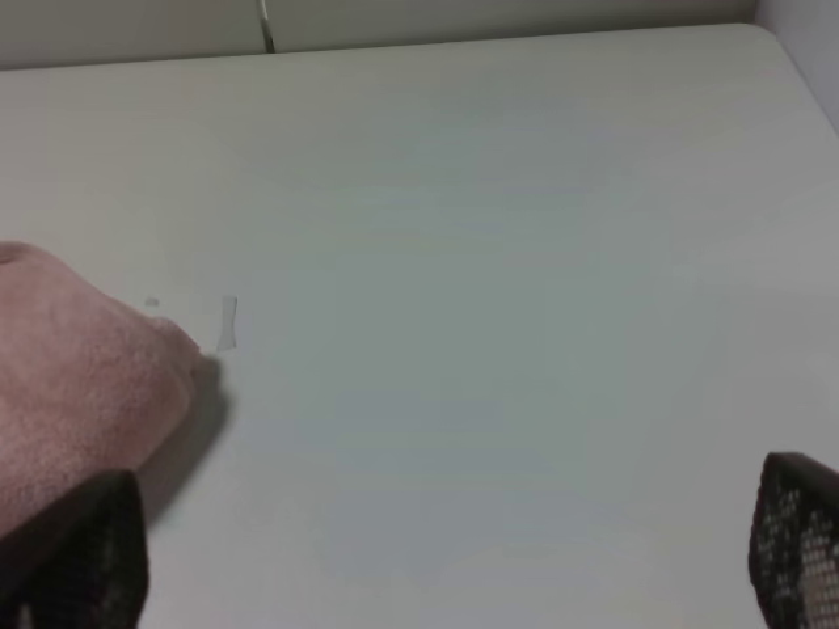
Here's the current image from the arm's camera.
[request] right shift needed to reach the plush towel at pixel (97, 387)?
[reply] nope
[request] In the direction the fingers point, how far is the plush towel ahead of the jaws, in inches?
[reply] About 9.4 in along the axis.
